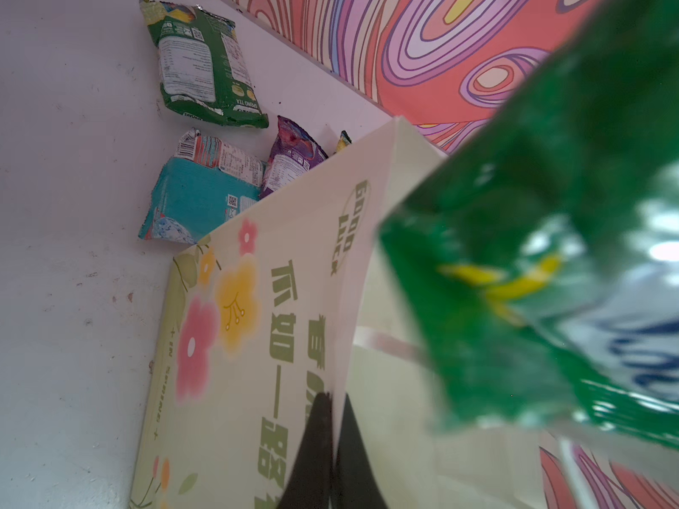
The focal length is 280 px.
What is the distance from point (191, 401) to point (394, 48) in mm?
625

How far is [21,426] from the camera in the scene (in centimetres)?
19.6

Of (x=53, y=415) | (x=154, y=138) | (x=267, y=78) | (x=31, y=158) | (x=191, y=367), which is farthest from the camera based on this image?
(x=267, y=78)

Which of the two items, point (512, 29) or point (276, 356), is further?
point (512, 29)

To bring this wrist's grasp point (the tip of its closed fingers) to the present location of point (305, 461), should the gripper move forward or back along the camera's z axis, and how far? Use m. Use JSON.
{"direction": "back", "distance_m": 0.029}

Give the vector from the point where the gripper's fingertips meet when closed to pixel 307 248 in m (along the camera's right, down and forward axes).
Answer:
(-0.008, -0.051, 0.018)

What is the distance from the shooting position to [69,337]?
222mm

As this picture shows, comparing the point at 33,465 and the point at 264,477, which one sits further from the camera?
the point at 33,465

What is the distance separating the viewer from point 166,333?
0.25 meters

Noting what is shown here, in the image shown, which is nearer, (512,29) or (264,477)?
(264,477)

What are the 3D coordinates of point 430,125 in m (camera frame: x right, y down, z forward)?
(0.236, -0.316, 0.754)

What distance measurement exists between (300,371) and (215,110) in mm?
333

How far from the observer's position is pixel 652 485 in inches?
23.48

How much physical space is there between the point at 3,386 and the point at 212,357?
0.584 ft

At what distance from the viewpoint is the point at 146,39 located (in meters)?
0.32

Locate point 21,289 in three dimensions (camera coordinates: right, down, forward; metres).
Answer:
(-0.250, 0.025, 0.209)

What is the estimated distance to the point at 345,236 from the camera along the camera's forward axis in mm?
100

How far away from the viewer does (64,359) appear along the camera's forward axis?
21.8 centimetres

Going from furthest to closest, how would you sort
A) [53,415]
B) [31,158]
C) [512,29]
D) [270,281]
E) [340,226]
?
[512,29] > [31,158] > [53,415] > [270,281] > [340,226]

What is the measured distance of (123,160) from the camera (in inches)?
10.80

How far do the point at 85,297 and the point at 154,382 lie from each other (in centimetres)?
9.1

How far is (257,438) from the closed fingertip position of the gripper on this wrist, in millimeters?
38

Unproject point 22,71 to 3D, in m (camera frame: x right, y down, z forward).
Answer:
(-0.284, -0.153, 0.236)

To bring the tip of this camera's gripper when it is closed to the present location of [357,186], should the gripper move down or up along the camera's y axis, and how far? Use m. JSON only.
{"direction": "up", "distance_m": 0.072}

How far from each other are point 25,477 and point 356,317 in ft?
0.94

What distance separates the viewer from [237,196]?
30.6cm

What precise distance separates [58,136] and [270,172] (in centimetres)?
19.8
